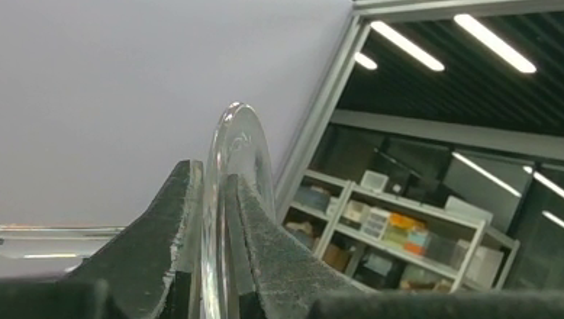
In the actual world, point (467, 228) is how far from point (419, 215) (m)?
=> 0.36
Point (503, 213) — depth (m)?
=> 4.48
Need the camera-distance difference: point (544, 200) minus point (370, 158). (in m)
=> -0.82
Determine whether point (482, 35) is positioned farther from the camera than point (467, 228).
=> nope
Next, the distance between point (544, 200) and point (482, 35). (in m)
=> 1.47
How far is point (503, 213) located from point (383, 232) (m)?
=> 0.87
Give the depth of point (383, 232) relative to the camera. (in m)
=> 4.90
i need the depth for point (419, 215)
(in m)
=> 4.65
